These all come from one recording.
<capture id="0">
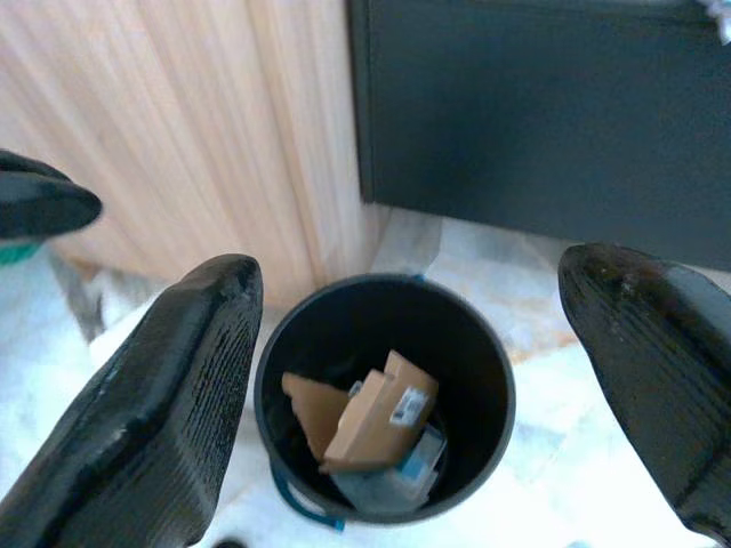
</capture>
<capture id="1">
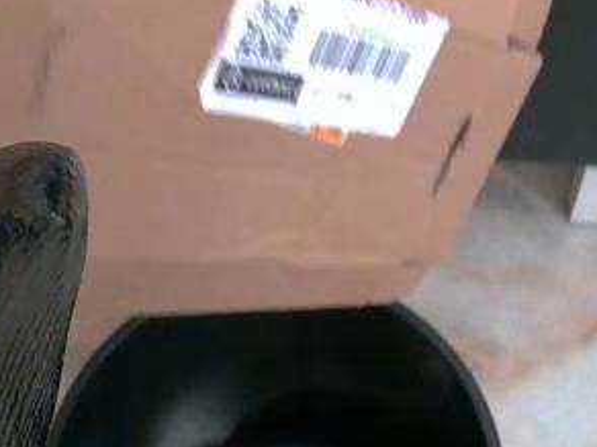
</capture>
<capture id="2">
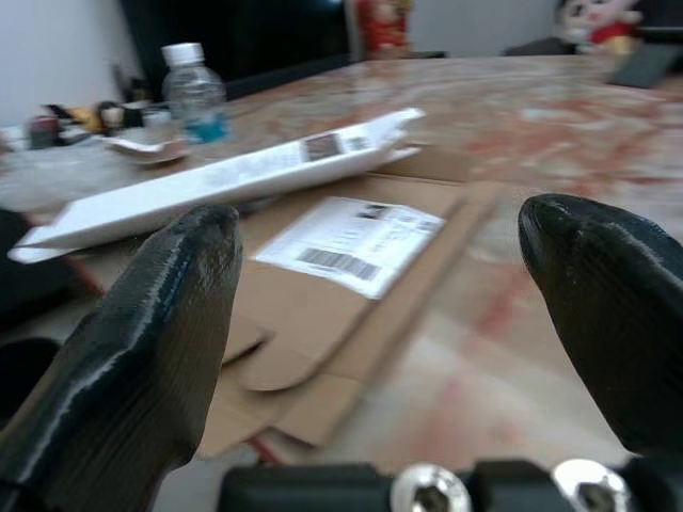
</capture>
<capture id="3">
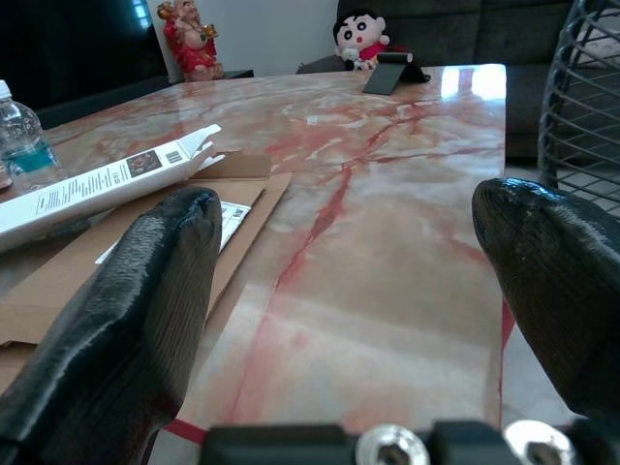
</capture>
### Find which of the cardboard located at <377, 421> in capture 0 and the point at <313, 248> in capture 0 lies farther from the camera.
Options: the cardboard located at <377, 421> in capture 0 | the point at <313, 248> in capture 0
the point at <313, 248> in capture 0

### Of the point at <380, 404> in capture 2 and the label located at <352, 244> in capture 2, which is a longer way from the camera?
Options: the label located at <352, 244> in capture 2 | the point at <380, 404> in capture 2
the label located at <352, 244> in capture 2

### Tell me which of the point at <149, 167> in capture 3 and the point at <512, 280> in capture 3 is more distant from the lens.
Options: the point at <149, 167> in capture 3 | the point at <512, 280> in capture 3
the point at <149, 167> in capture 3

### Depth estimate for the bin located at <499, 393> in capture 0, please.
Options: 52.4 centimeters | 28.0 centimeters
52.4 centimeters

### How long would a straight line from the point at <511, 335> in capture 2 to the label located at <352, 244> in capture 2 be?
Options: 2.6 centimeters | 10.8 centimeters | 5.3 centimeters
10.8 centimeters

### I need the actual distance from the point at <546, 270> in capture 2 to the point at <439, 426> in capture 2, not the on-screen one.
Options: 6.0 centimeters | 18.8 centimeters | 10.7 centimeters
10.7 centimeters

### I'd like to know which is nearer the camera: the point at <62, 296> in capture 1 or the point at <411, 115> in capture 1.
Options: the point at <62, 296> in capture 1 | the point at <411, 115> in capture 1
the point at <62, 296> in capture 1

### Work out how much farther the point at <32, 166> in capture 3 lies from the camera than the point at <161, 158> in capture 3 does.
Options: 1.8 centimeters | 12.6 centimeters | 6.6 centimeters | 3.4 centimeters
6.6 centimeters

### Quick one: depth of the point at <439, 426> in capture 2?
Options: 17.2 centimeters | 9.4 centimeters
17.2 centimeters

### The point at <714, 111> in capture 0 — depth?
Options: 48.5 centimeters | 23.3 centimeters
48.5 centimeters

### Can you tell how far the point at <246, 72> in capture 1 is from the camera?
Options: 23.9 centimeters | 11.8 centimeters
23.9 centimeters

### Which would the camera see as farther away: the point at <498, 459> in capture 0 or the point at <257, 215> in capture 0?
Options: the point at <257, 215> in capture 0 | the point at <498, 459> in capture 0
the point at <257, 215> in capture 0

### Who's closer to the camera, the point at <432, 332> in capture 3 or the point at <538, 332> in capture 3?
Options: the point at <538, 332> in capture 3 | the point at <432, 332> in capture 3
the point at <538, 332> in capture 3

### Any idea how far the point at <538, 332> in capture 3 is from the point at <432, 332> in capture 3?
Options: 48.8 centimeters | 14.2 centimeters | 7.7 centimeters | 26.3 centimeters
14.2 centimeters

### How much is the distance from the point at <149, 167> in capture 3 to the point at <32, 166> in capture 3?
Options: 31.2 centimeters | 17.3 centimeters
17.3 centimeters

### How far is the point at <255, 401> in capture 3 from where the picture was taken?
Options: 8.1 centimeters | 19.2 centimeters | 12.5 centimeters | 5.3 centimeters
19.2 centimeters

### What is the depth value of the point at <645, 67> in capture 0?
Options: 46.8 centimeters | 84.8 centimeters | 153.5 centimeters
46.8 centimeters

